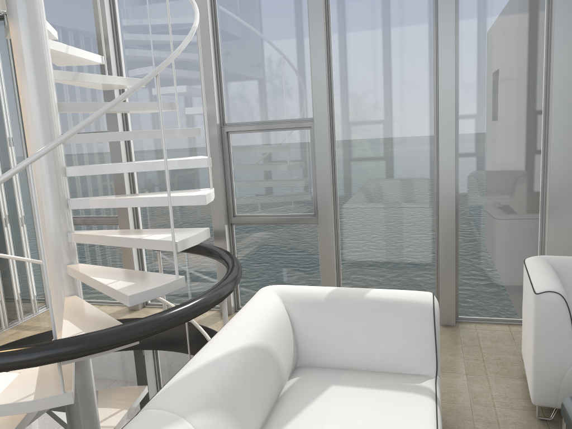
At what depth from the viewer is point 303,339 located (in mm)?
2505

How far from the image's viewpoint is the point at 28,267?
4.51m

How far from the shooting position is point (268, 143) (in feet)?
13.2

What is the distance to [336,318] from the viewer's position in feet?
8.11

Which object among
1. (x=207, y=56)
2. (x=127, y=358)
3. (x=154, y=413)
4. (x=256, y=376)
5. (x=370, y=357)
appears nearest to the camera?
(x=154, y=413)

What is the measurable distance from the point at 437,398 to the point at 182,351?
2639 mm

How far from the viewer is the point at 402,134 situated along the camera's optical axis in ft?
12.3

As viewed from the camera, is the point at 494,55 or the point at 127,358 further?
the point at 127,358

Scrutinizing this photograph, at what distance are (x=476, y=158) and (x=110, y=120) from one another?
3.00 meters

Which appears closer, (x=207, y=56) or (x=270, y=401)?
(x=270, y=401)

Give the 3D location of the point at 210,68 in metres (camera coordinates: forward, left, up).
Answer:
(3.94, 0.60, 1.16)

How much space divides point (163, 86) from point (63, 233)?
1.69m

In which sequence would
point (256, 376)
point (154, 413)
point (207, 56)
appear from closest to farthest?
point (154, 413)
point (256, 376)
point (207, 56)

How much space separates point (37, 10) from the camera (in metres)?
2.85

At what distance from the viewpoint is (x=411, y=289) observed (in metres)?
3.94

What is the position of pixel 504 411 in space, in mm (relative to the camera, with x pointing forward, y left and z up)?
(2644, -1167, -1054)

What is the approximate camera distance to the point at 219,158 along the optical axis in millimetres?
4055

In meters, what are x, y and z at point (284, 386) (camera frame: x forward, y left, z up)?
(2.30, 0.01, -0.80)

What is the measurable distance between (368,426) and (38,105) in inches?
98.3

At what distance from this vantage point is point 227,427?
1.67 m

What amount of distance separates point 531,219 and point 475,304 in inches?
30.1

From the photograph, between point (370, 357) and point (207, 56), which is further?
point (207, 56)

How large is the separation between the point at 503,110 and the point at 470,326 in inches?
63.4
